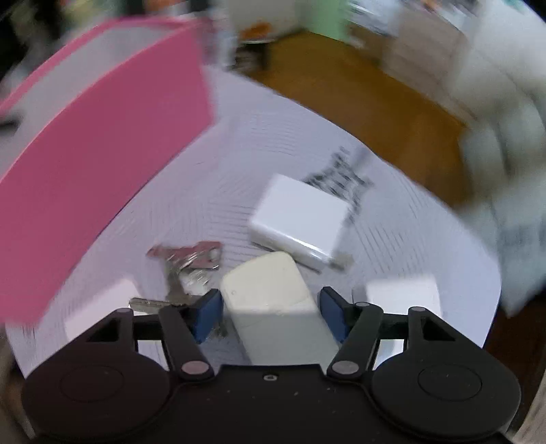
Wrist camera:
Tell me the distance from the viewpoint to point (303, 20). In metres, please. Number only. 1.66
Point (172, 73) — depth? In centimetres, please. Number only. 15
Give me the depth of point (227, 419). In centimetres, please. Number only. 4
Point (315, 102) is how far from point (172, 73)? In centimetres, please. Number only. 135
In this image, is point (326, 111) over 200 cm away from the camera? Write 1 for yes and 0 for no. 0
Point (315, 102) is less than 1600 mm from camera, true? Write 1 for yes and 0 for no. 1
